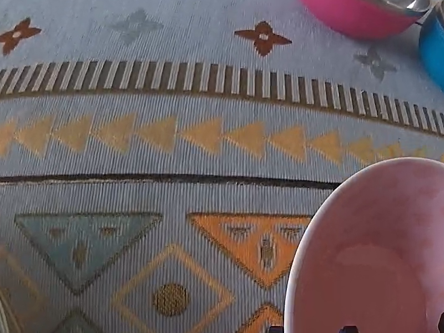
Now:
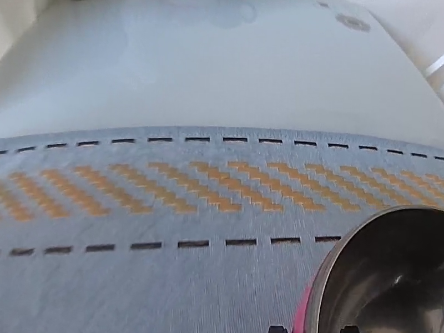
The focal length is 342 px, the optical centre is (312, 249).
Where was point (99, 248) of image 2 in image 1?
out of view
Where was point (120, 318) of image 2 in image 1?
out of view
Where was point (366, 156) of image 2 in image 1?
out of view
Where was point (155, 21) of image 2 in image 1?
out of view
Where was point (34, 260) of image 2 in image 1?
out of view
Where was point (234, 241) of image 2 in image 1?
out of view
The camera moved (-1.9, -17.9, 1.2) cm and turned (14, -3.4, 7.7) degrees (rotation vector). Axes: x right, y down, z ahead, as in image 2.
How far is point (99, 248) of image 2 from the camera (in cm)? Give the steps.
Match in image 1: out of view, so can't triangulate
Depth by eye ≈ 23.8 cm
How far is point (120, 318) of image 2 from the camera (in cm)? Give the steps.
Match in image 1: out of view, so can't triangulate
Depth by eye ≈ 21.9 cm
